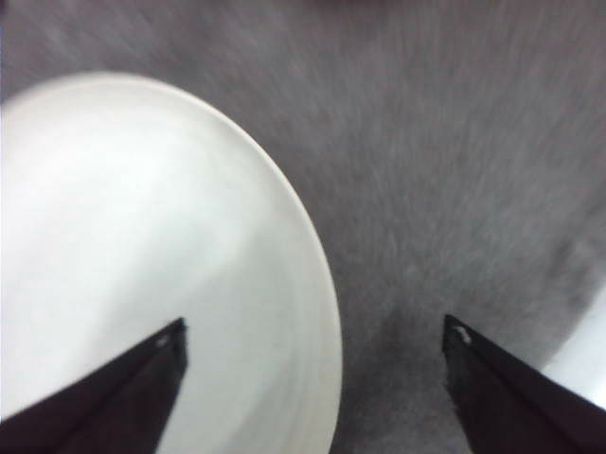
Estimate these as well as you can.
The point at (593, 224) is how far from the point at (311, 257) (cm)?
About 9.6 centimeters.

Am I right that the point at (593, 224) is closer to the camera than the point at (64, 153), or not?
yes

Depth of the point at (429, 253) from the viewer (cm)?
Roughly 15.9 centimeters from the viewpoint.

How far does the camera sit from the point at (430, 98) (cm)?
I'd estimate 16.1 centimeters.

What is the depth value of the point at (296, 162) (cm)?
Approximately 17.4 centimeters.

